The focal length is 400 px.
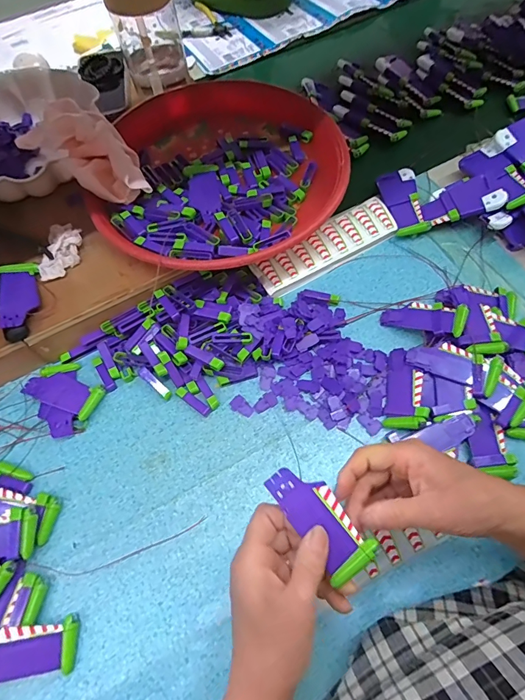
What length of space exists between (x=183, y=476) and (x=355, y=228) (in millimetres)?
366

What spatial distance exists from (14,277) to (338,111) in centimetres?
52.9

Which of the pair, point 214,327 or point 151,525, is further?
point 214,327

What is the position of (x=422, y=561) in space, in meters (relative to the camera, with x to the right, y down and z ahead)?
(0.149, 0.197, 0.370)

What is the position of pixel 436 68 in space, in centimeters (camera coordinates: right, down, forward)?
(29.0, -46.9, 65.4)

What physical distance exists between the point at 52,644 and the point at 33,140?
50.2cm

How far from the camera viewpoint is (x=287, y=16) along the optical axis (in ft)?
2.596

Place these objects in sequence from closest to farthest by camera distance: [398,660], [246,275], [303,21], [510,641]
[510,641], [398,660], [246,275], [303,21]

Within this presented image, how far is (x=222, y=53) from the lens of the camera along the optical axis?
2.455ft

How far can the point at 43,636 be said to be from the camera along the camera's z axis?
351 millimetres

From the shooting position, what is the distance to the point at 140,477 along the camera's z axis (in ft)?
1.374

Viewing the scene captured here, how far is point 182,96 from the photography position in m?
0.558

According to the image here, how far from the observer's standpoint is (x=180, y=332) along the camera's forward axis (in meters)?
0.458

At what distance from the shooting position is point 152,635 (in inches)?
14.24

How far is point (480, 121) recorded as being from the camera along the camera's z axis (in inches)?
24.38

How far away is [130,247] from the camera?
0.432 meters

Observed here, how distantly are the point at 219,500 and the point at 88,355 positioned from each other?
0.757ft

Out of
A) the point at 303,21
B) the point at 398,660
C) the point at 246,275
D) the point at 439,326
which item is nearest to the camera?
the point at 398,660

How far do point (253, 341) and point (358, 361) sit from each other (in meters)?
0.122

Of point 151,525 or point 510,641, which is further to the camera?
point 151,525

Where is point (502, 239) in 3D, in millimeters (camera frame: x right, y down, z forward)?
(308, -142, 506)

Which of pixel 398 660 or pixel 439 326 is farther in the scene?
pixel 439 326

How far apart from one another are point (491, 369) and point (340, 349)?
0.156m
